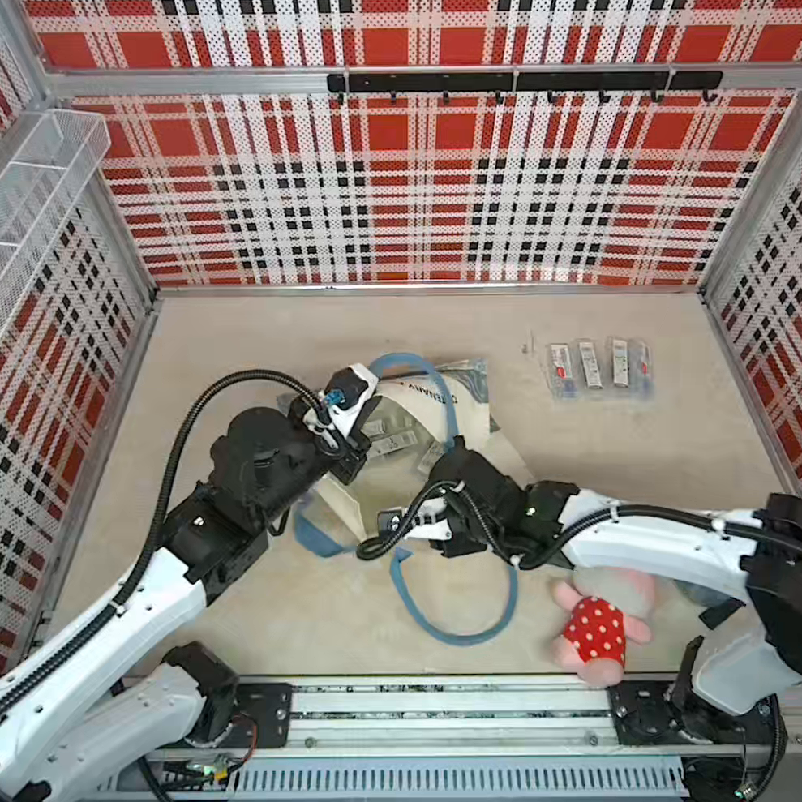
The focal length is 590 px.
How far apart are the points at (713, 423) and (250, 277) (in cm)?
94.3
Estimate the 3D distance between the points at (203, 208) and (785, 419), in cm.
112.7
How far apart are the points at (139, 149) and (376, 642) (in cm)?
88.0
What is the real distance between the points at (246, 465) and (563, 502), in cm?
31.7
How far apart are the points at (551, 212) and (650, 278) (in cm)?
28.2
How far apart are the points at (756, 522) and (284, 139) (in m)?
0.88
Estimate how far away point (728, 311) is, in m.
1.22
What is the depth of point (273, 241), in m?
1.20
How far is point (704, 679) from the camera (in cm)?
62.0
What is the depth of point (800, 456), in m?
1.01
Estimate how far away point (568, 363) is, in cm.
109.4
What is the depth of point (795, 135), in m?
0.97
